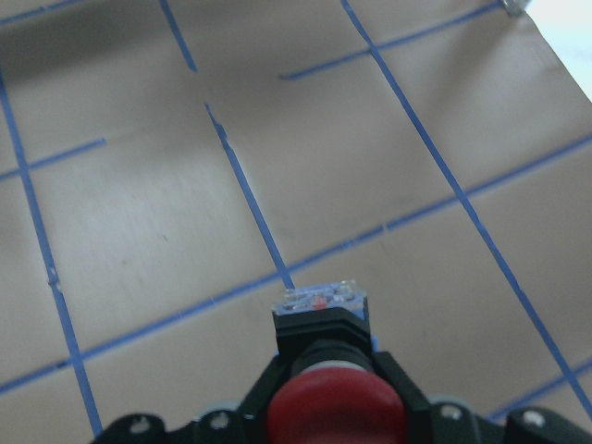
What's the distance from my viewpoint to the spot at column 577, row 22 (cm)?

61 cm

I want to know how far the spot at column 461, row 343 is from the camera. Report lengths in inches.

18 in

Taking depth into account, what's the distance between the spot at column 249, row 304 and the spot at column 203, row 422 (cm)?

37 cm

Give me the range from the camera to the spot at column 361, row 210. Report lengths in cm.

52 cm

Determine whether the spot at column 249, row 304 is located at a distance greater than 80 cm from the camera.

No

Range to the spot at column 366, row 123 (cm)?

55 cm

